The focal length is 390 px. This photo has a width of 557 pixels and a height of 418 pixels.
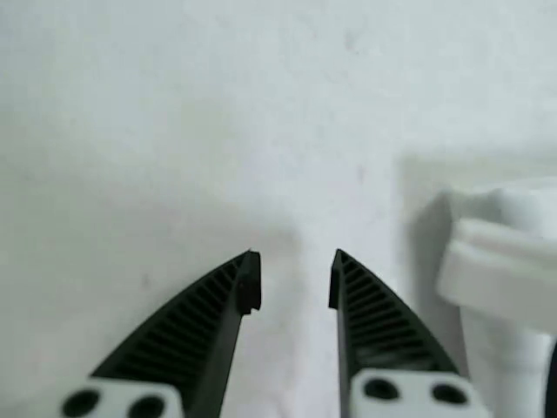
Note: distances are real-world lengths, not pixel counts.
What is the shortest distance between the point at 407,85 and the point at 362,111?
0.019m

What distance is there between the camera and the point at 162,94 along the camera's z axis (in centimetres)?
13.7

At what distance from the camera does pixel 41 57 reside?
0.437ft

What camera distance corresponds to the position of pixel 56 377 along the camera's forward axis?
13.7 cm

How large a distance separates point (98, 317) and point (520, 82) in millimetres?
176

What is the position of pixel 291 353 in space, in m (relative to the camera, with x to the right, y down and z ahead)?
(0.005, 0.053, 0.144)

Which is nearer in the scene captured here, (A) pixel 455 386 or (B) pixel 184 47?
(A) pixel 455 386

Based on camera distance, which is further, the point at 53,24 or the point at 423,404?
the point at 53,24

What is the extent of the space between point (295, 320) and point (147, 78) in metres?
0.100

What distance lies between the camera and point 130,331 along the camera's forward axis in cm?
13.9

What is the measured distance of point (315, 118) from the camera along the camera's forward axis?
0.466 ft

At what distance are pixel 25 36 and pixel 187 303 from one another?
10.7cm

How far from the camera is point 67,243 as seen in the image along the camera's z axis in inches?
5.36

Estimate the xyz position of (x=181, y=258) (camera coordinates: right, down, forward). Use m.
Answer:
(-0.034, 0.018, 0.140)

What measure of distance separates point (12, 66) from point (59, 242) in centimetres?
6.1

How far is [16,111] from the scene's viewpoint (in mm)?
133

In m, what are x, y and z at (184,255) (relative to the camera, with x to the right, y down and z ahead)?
(-0.033, 0.017, 0.140)

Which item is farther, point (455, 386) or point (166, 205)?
point (166, 205)

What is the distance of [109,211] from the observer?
5.39 inches

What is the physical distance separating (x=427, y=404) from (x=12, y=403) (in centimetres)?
13.9

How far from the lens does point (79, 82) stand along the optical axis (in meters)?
0.135
